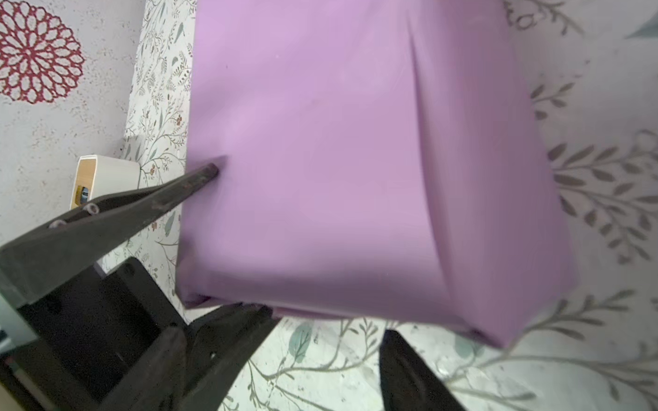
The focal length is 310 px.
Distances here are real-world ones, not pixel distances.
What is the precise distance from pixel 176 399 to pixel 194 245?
0.06 metres

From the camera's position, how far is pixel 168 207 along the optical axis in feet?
0.38

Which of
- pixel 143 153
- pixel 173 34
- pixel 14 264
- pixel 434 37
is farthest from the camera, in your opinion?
pixel 143 153

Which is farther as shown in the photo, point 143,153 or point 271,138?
point 143,153

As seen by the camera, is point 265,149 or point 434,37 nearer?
point 434,37

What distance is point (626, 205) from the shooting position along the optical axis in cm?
11.0

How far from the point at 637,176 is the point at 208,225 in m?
0.14

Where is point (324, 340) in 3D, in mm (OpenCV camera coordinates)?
(-4, 69, 182)

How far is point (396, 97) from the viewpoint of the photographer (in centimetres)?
7.1

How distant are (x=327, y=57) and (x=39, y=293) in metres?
0.12

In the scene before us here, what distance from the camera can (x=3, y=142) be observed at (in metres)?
0.45

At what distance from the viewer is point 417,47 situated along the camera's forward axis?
70 mm

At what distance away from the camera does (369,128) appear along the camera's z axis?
74 mm

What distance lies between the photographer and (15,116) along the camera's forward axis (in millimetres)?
457

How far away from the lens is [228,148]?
125 mm

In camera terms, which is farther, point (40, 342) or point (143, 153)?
point (143, 153)

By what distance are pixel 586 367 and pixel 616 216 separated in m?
0.04

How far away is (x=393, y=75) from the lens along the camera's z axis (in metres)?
0.07

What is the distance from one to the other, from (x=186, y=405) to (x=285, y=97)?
11.7 centimetres

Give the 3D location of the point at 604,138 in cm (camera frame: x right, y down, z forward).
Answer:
(8.8, -2.1, 11.4)

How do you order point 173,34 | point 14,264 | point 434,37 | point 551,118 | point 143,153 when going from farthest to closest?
point 143,153
point 173,34
point 551,118
point 14,264
point 434,37

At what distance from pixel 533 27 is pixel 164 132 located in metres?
0.39

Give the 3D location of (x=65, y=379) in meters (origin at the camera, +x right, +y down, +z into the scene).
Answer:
(-0.096, 0.060, 0.108)
